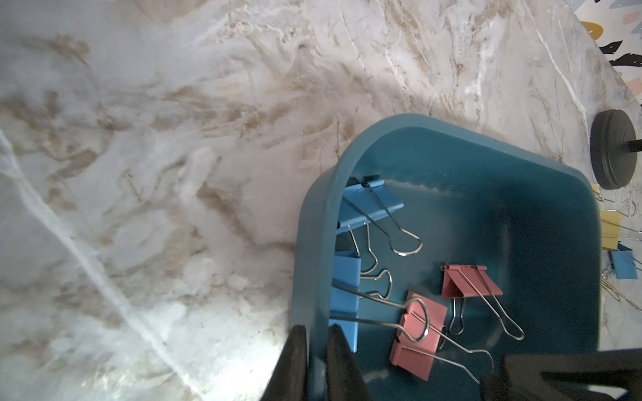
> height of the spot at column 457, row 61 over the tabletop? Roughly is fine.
0 centimetres
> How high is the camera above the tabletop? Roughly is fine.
14 centimetres
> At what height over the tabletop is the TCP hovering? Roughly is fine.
5 centimetres
